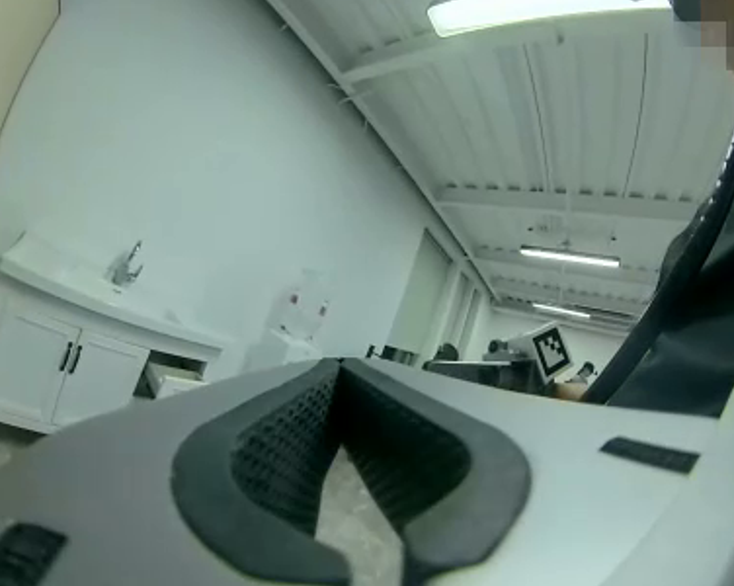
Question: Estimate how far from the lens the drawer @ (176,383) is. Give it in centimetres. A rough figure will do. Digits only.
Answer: 105

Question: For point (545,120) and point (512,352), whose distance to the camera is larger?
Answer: point (545,120)

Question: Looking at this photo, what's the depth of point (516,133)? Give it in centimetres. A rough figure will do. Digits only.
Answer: 213

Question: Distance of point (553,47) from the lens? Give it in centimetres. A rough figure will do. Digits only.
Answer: 124

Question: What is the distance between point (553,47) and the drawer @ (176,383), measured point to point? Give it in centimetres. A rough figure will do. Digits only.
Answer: 264

